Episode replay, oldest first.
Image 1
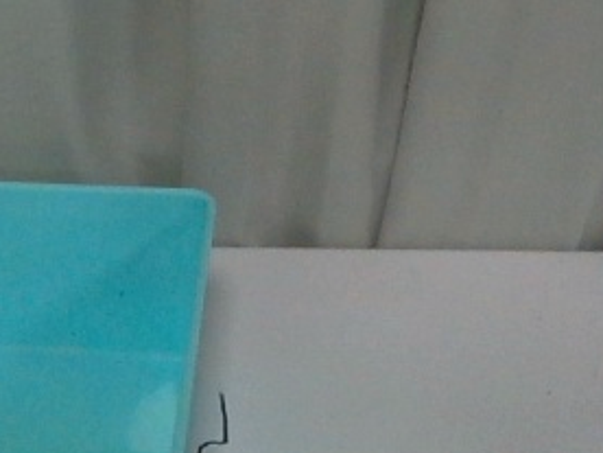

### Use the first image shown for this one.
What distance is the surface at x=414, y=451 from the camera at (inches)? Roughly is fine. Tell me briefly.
About 17in from the camera.

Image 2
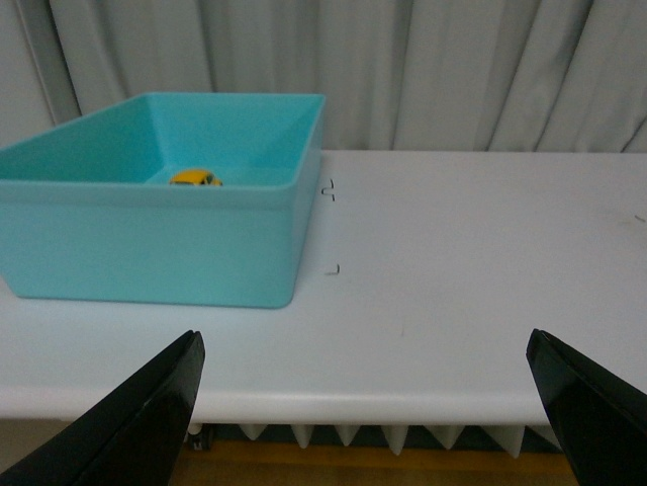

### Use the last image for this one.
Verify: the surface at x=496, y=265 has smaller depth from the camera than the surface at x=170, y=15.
Yes.

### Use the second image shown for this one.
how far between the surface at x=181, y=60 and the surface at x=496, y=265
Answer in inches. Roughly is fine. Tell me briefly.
approx 19in

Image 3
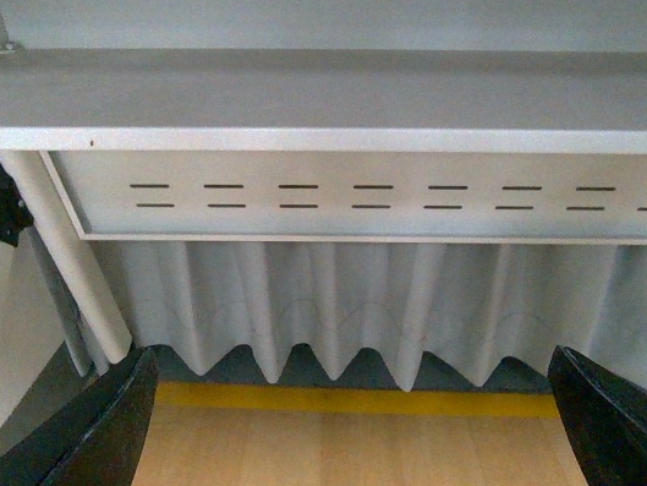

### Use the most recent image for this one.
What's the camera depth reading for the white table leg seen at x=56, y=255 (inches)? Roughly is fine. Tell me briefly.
Depth: 21in.

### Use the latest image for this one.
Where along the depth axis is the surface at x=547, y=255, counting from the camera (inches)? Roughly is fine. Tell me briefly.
I'd say 27in.

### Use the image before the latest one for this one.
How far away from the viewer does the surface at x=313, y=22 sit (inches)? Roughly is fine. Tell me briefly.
21in or so.

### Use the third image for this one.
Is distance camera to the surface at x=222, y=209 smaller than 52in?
Yes.

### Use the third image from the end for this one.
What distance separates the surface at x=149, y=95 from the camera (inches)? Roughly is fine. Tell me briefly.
Close to 20in.

